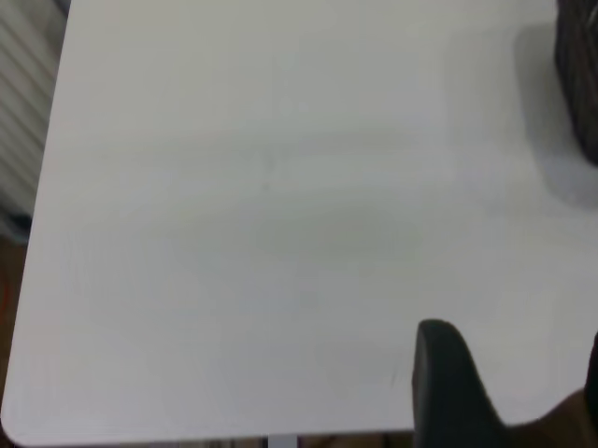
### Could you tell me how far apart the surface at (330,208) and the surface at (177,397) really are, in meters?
Best guess: 0.195 m.

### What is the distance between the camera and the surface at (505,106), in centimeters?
The depth is 51.4 cm.

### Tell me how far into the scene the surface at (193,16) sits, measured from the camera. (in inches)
23.2 in, roughly.

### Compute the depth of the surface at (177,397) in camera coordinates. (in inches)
It's roughly 17.3 in from the lens.

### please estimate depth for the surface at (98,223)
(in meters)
0.504 m, roughly.

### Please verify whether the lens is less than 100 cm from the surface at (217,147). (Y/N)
Y.

